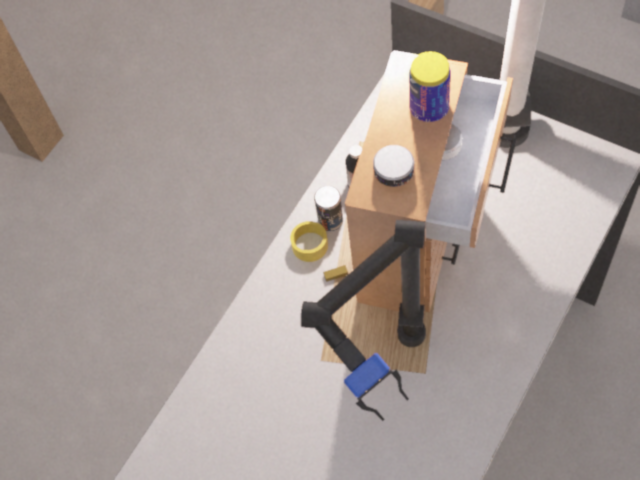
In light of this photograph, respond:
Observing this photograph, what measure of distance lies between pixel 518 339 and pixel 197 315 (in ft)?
4.700

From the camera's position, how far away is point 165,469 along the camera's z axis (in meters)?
2.311

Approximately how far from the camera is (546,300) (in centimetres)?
243.3

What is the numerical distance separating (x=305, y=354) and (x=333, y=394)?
0.404 feet

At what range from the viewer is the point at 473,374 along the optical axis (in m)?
2.359

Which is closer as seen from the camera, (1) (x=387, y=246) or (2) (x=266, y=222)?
(1) (x=387, y=246)

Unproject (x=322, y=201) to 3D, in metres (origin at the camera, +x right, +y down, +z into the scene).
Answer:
(0.006, -0.095, 2.478)

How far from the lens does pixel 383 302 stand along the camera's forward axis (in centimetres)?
242.9

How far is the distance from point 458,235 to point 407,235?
0.610 ft

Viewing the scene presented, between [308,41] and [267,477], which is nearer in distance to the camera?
[267,477]

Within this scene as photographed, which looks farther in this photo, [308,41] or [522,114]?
[308,41]

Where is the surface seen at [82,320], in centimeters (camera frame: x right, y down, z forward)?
(-83.5, 28.3, 353.4)

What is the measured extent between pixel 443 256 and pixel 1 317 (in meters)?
1.829

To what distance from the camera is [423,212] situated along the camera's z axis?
2038 mm

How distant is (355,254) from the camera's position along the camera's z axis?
224.5cm

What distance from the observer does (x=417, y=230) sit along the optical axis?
6.306ft

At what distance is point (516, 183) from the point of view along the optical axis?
2597 mm

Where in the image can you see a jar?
(429, 87)
